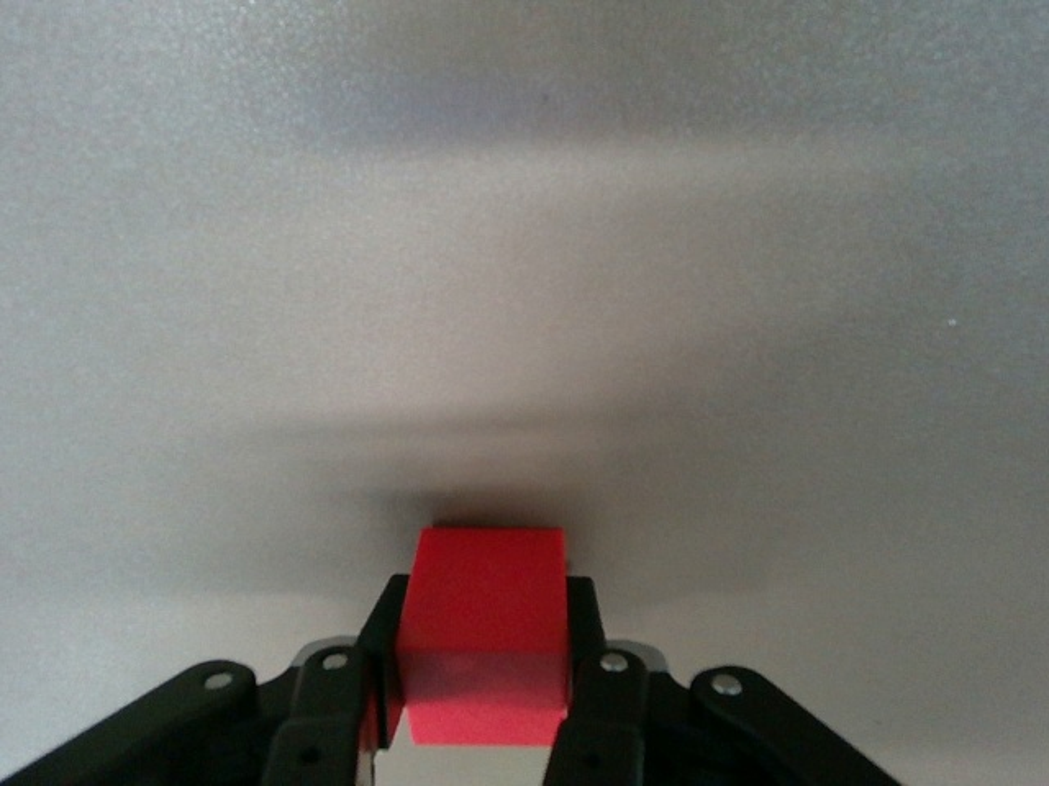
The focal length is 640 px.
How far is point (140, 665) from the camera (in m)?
0.190
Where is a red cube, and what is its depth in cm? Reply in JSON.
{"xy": [482, 637], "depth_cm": 12.3}
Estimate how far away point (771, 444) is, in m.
0.135
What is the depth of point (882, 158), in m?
0.105
